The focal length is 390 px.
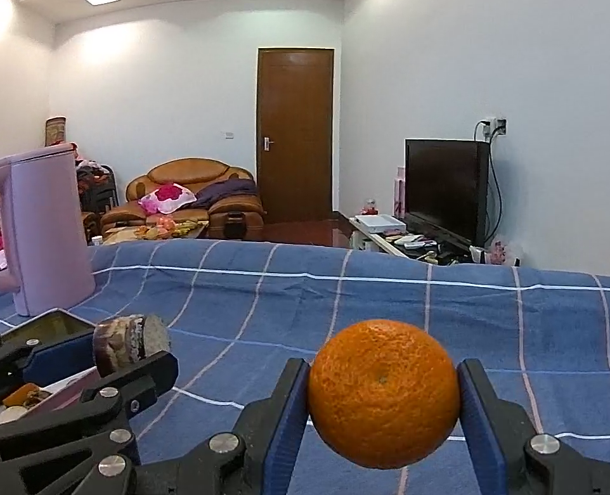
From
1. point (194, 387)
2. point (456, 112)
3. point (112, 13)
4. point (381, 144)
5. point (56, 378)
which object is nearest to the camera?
point (56, 378)

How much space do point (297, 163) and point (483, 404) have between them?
446.4 centimetres

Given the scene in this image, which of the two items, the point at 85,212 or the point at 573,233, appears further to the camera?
the point at 85,212

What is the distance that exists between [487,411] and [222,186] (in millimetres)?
3720

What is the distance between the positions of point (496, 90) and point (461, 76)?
338 mm

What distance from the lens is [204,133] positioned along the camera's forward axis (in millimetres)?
4151

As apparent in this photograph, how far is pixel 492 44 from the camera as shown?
1448 mm

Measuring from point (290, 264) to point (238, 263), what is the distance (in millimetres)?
66

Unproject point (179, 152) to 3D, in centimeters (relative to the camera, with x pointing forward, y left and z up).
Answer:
(413.7, 143.8, 105.6)

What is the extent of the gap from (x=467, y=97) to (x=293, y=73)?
9.598 feet

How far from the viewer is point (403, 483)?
187mm

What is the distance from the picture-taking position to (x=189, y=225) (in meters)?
2.405

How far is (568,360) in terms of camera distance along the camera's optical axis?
0.905 feet

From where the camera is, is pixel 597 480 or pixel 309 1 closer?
pixel 597 480

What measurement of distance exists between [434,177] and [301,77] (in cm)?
297.2

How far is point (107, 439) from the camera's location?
0.311 feet

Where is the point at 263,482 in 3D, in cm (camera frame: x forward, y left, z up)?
(6.7, 1.0, -4.6)

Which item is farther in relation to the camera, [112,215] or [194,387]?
[112,215]

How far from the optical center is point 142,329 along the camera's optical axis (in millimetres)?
166

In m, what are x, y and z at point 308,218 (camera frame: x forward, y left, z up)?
(4.589, -0.038, 0.341)

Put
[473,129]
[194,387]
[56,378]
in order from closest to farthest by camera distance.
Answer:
[56,378], [194,387], [473,129]

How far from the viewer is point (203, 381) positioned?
0.993ft

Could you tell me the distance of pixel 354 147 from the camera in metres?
3.781
